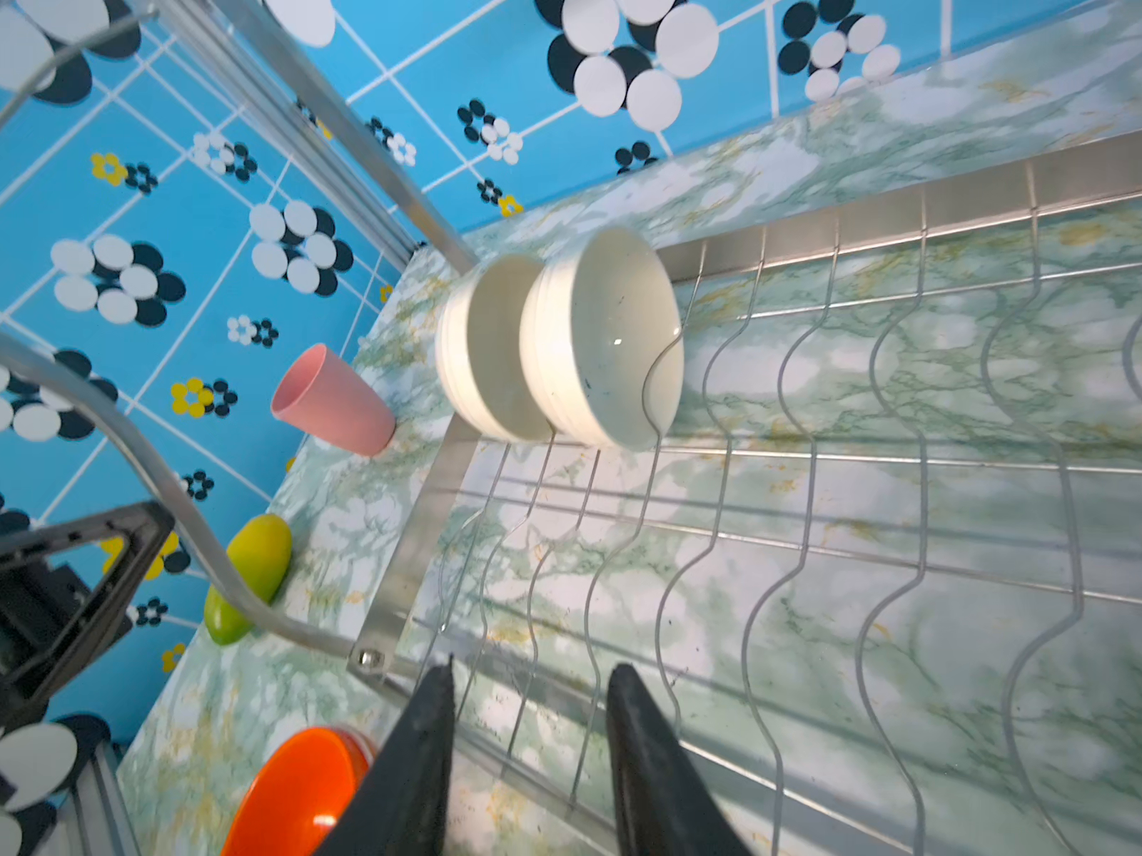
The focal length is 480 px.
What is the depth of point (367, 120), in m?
0.638
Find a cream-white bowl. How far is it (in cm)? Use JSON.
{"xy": [611, 262], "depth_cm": 25.9}
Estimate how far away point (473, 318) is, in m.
0.277
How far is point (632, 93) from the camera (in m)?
0.490
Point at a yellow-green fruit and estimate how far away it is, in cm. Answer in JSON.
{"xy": [258, 551], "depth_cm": 48.2}
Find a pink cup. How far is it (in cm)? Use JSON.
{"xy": [325, 399], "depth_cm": 46.1}
